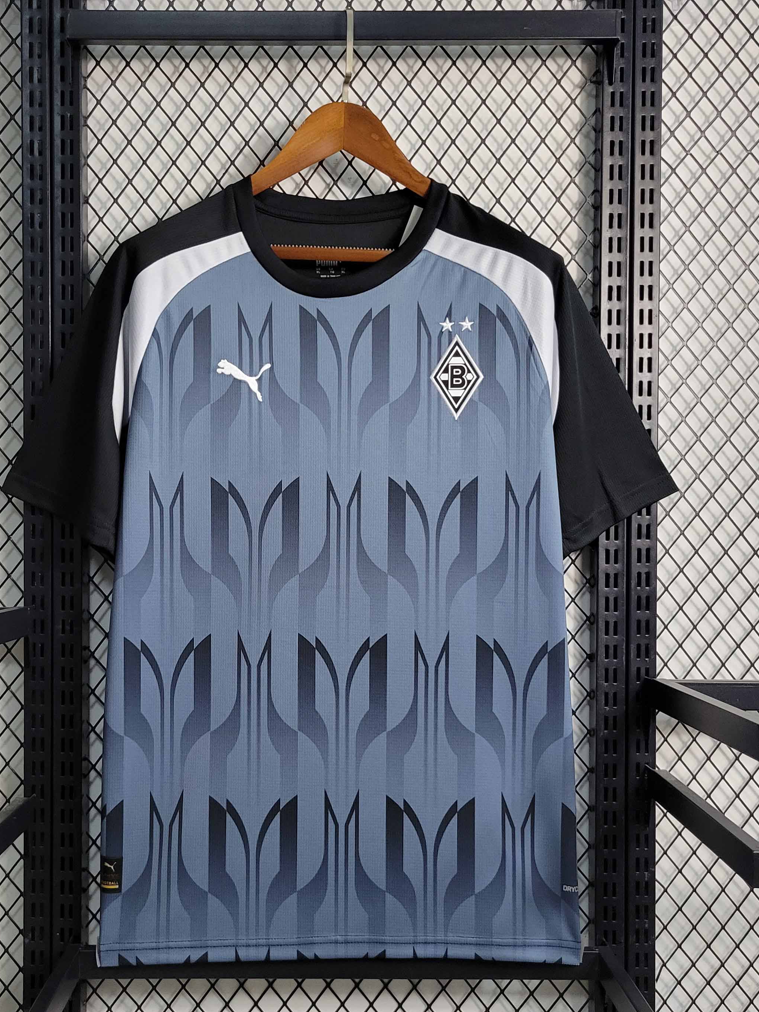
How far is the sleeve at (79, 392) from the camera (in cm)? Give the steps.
Edge pixels: (124, 244), (106, 553)
Actual size ≈ 31.4 cm
Apparent size = √((124 − 106)² + (553 − 244)²) = 310 px
Focal length ≈ 1120 px
Distance = focal length × actual size ÷ apparent size = 1120 × 31.4 ÷ 310 = 113.4 cm
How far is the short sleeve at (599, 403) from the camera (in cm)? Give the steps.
Edge pixels: (557, 275), (667, 496)
Actual size ≈ 25.1 cm
Apparent size = √((667 − 557)² + (496 − 275)²) = 247 px
Distance = focal length × actual size ÷ apparent size = 1120 × 25.1 ÷ 247 = 113.8 cm
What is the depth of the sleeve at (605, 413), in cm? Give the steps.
Edge pixels: (557, 273), (668, 495)
Actual size ≈ 25.2 cm
Apparent size = √((668 − 557)² + (495 − 273)²) = 248 px
Distance = focal length × actual size ÷ apparent size = 1120 × 25.2 ÷ 248 = 113.8 cm
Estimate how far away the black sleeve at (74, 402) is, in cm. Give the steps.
Edge pixels: (121, 245), (98, 549)
Actual size ≈ 30.9 cm
Apparent size = √((121 − 98)² + (549 − 245)²) = 305 px
Distance = focal length × actual size ÷ apparent size = 1120 × 30.9 ÷ 305 = 113.5 cm
